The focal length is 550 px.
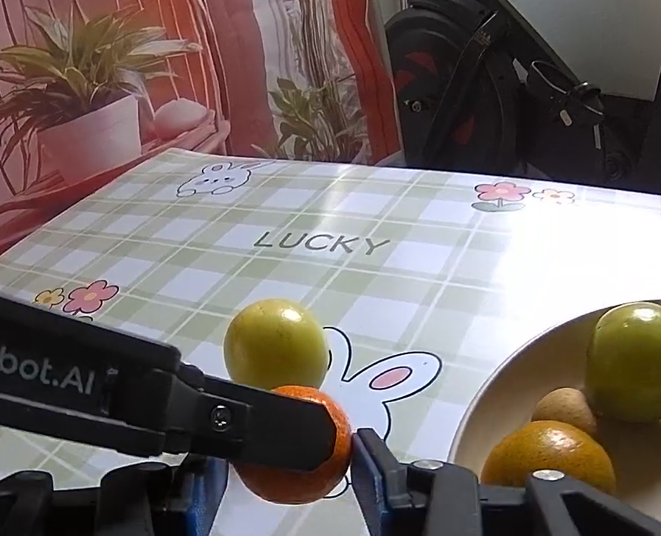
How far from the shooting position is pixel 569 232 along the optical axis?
0.319m

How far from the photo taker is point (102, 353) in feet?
0.232

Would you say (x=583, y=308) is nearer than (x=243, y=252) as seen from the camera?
Yes

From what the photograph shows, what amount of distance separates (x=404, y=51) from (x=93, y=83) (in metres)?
0.780

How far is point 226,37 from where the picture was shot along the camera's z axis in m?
0.753

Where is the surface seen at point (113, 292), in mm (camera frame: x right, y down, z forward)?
(-144, 15, 347)

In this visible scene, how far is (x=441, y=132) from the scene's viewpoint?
47.18 inches

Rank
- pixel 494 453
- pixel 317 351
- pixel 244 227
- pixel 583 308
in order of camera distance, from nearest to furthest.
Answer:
1. pixel 494 453
2. pixel 317 351
3. pixel 583 308
4. pixel 244 227

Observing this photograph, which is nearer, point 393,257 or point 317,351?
point 317,351

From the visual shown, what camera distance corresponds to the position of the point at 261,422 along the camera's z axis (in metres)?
0.094

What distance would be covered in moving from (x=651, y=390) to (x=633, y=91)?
3.803ft

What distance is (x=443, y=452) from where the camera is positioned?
200 millimetres

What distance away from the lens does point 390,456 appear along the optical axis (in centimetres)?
11.0

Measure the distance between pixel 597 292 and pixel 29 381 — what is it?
0.879ft

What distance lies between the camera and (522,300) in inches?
10.68

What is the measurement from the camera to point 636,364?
17.1 cm

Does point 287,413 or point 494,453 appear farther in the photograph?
point 494,453

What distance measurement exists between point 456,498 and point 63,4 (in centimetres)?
70.5

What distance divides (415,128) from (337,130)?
283 millimetres

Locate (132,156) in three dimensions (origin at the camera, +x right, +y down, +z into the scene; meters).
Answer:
(-0.255, -0.148, 0.674)

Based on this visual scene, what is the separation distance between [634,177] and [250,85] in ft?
2.214

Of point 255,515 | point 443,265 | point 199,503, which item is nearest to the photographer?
point 199,503

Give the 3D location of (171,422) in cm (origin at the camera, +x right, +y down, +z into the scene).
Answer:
(-2.3, 2.2, 7.6)
